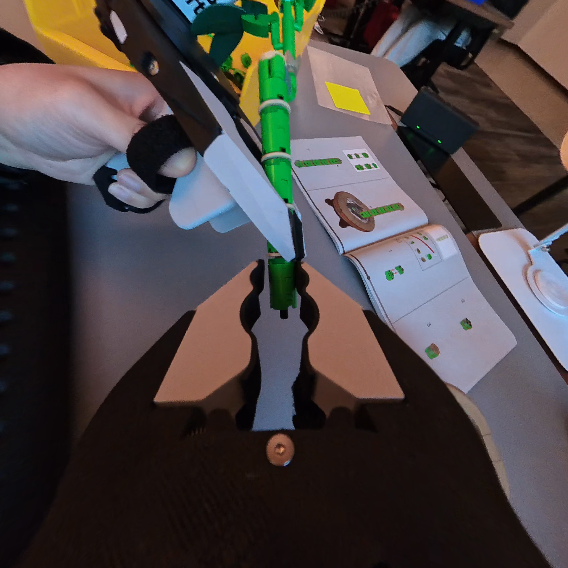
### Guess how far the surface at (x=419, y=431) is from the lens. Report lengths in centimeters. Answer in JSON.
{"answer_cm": 5.7}

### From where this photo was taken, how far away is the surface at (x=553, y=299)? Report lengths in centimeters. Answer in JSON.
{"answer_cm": 35.2}

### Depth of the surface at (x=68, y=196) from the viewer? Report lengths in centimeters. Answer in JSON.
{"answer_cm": 21.7}

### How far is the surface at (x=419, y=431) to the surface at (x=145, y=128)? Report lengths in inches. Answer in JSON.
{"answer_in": 6.3}

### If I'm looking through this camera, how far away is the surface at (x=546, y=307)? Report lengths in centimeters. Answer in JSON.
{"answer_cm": 35.1}

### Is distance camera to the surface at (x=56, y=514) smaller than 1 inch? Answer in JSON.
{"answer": false}

